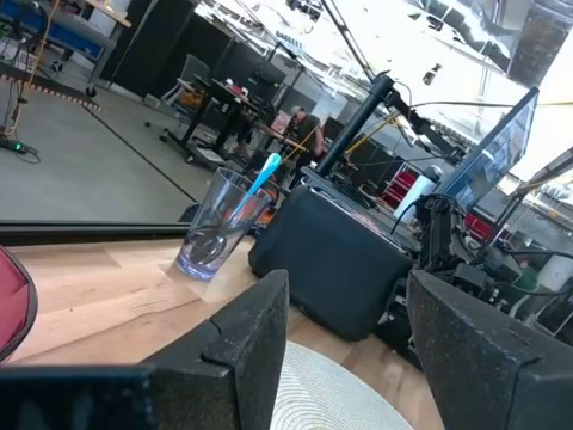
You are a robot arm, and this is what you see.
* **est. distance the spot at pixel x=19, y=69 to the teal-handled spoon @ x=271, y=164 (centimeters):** 391.9
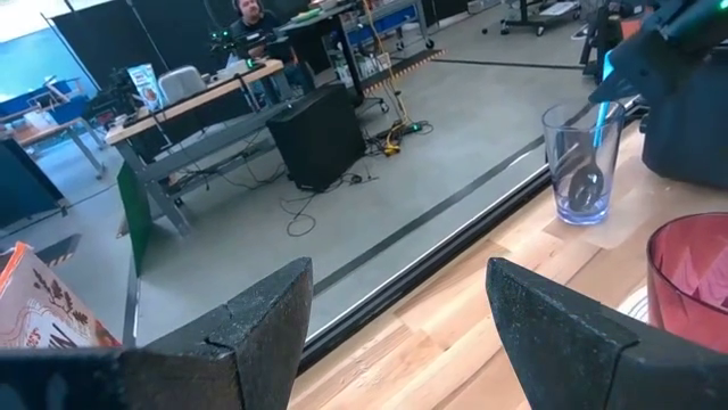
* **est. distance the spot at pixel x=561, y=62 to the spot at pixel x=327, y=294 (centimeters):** 284.2
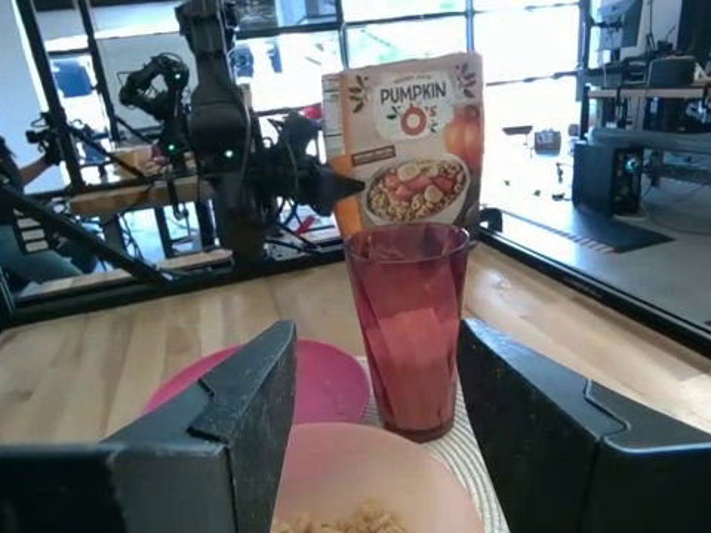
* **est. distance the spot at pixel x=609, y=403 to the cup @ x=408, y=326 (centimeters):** 26.6
